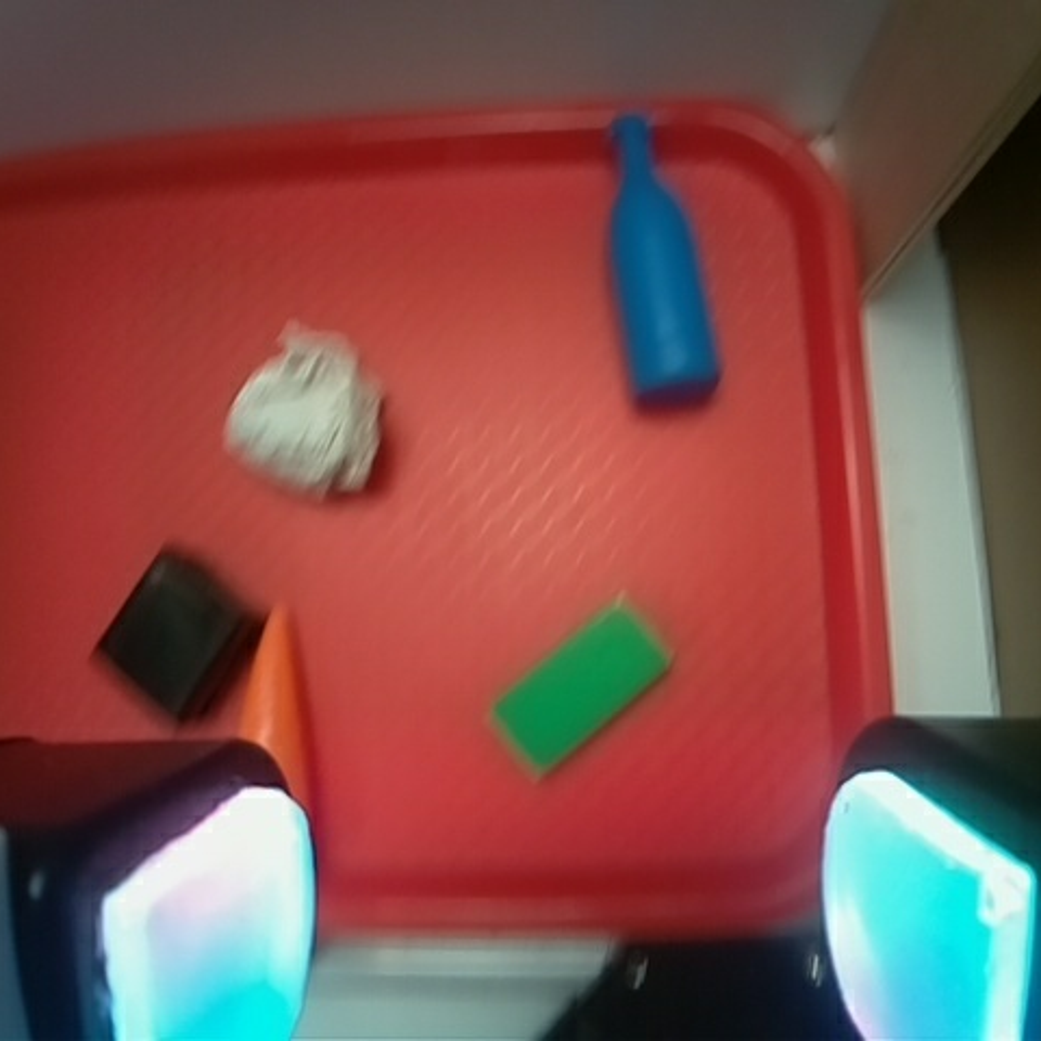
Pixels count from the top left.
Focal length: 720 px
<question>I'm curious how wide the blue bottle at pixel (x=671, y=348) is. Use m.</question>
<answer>0.028</answer>
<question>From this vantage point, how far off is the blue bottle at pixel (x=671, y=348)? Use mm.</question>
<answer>240</answer>
